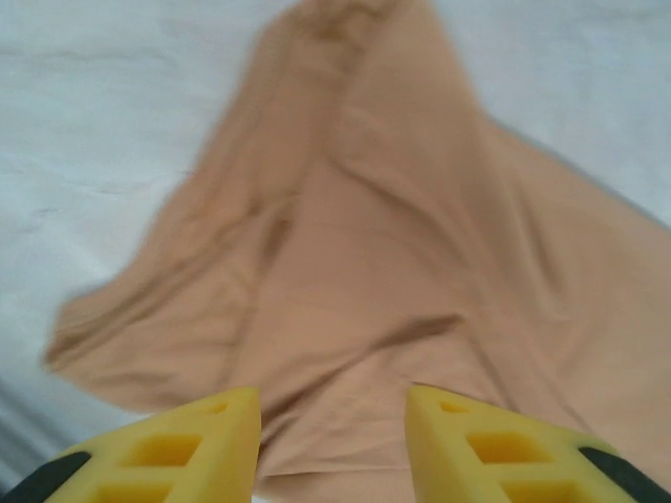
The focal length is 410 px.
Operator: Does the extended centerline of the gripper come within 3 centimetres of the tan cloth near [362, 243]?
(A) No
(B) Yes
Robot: (B) Yes
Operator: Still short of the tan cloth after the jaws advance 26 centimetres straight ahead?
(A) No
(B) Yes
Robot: (A) No
